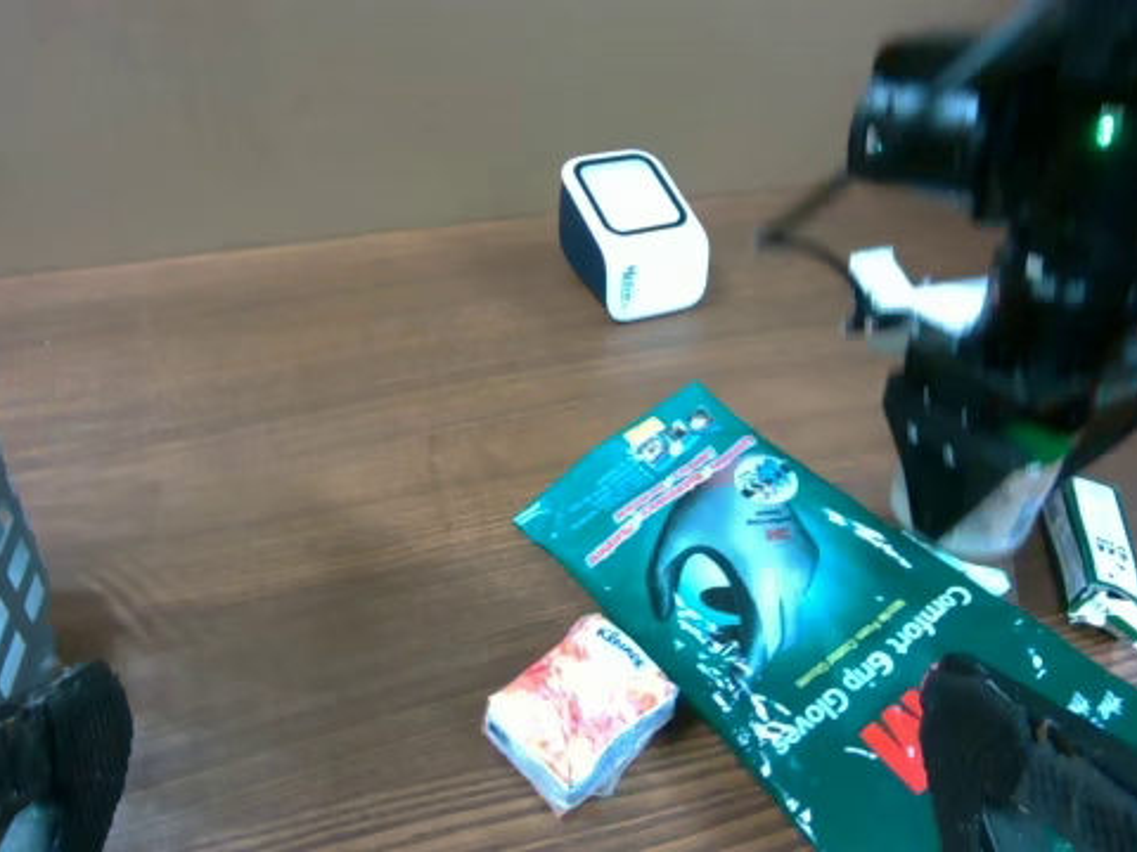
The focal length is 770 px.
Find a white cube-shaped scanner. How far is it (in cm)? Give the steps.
Pixel: (633, 237)
Edges: (590, 154), (669, 310)
Size in the image = sqrt((669 - 590)**2 + (310 - 154)**2) = 175 px
Physical size ~ 13.9 cm
Distance = focal length * physical size / size in the image = 770 * 13.9 / 175 = 61.2 cm
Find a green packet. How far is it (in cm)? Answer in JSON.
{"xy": [797, 614], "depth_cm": 35.4}
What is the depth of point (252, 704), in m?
0.355
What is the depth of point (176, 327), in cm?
58.4
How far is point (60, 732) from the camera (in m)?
0.079
